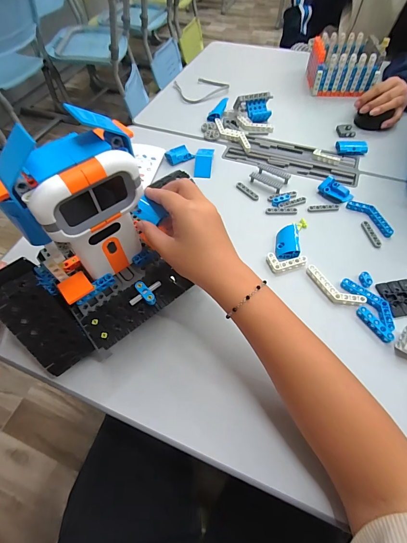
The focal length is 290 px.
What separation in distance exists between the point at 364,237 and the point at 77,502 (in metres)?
0.581

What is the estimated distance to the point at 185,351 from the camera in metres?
0.350

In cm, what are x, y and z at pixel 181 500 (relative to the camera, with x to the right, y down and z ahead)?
(-3.5, 37.0, 46.7)

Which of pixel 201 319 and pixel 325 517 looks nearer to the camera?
pixel 325 517

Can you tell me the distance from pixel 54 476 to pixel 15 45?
162.0cm

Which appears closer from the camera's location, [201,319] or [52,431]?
[201,319]

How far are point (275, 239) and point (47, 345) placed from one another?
325 millimetres

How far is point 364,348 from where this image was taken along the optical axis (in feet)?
1.132

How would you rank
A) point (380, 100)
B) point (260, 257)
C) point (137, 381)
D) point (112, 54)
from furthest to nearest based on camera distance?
point (112, 54), point (380, 100), point (260, 257), point (137, 381)

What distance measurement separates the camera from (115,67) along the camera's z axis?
1.341 metres

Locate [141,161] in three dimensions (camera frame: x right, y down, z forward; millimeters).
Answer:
(-111, -195, 514)

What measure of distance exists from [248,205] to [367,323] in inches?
9.65

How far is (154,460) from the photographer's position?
489 mm

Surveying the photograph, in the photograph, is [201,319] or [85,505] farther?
[85,505]

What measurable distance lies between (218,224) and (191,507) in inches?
18.22

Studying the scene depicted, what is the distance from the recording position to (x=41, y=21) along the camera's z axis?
1399 millimetres

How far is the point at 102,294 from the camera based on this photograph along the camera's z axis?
339 mm

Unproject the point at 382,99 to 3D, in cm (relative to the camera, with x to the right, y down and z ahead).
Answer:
(33.0, -31.6, 53.2)

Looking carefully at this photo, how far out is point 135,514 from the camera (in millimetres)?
443

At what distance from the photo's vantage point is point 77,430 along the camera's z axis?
33.47 inches

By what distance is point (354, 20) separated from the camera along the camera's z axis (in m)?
0.748

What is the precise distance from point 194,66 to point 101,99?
4.422ft

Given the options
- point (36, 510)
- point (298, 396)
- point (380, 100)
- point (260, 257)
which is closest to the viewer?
point (298, 396)
